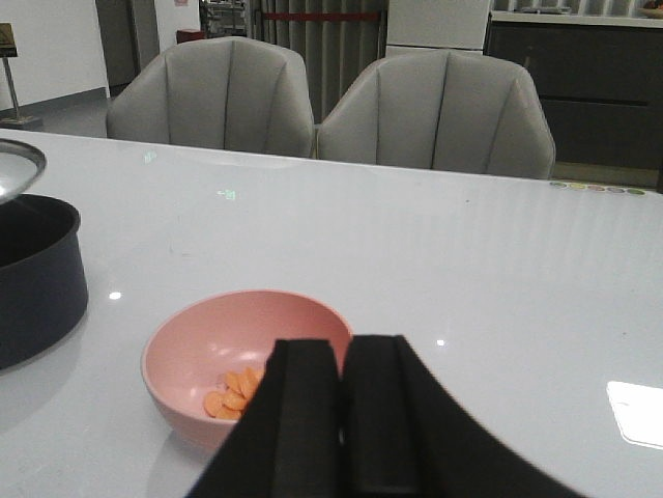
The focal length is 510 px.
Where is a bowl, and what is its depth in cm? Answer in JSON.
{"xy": [224, 332], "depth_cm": 40.1}
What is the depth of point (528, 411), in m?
0.366
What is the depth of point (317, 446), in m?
0.079
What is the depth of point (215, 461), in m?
0.075
